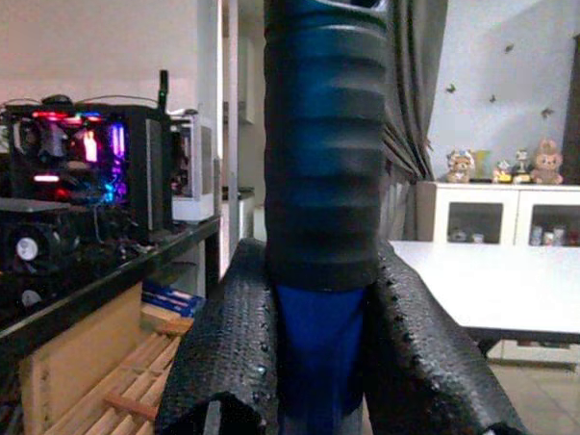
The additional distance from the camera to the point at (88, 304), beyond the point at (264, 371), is 77.8 cm.
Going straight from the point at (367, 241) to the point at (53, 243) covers 96.3 cm.
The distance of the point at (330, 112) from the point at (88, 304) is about 91.4 cm.
